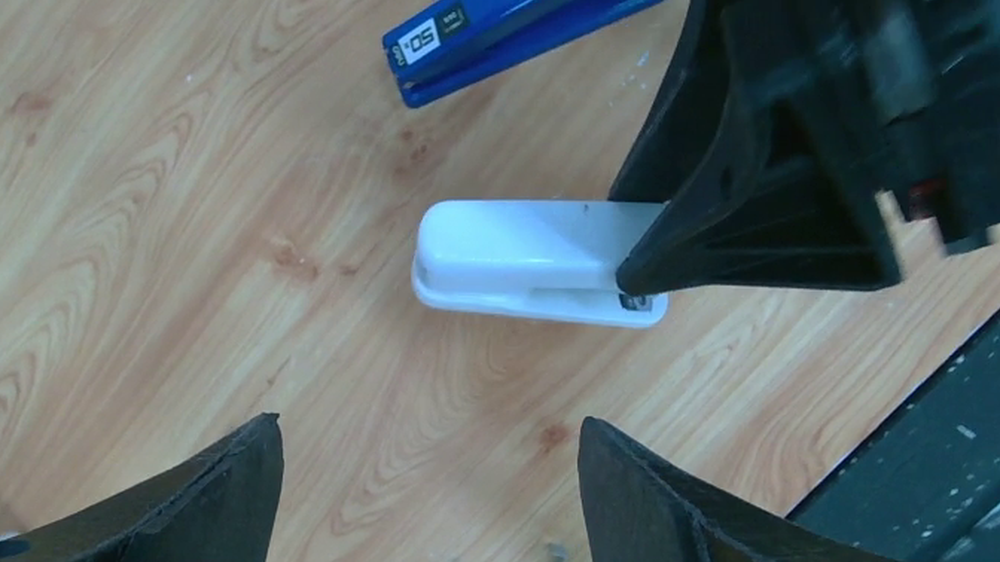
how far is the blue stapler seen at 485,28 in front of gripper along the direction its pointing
217 millimeters

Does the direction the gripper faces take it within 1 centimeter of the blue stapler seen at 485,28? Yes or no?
no

